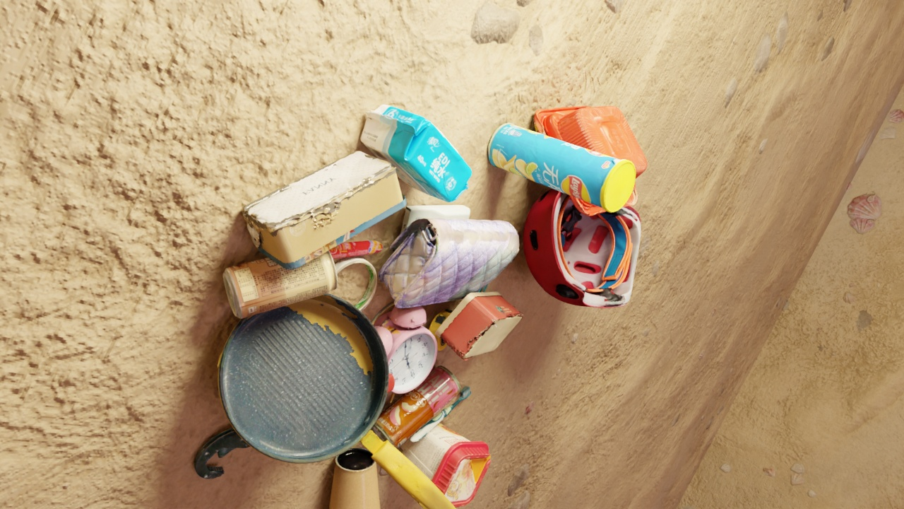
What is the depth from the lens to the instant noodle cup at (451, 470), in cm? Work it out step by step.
Edges: (407, 441), (467, 504)
Real size parallel to the image plane ≈ 14.4 cm
Apparent size = sqrt((467 - 407)^2 + (504 - 441)^2) = 87 px
Focal length ≈ 650 px
Depth = focal length * real size / apparent size = 650 * 14.4 / 87 = 107.6 cm
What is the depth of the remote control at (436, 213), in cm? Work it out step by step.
Edges: (403, 220), (470, 209)
Real size parallel to the image plane ≈ 9.6 cm
Apparent size = sqrt((470 - 403)^2 + (220 - 209)^2) = 68 px
Depth = focal length * real size / apparent size = 650 * 9.6 / 68 = 91.8 cm
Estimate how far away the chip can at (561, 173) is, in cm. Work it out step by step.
Edges: (488, 146), (633, 191)
Real size parallel to the image plane ≈ 21.4 cm
Apparent size = sqrt((633 - 488)^2 + (191 - 146)^2) = 152 px
Depth = focal length * real size / apparent size = 650 * 21.4 / 152 = 91.5 cm
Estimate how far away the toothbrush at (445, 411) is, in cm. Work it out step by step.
Edges: (412, 442), (470, 387)
Real size parallel to the image plane ≈ 13.3 cm
Apparent size = sqrt((470 - 412)^2 + (442 - 387)^2) = 80 px
Depth = focal length * real size / apparent size = 650 * 13.3 / 80 = 108.1 cm
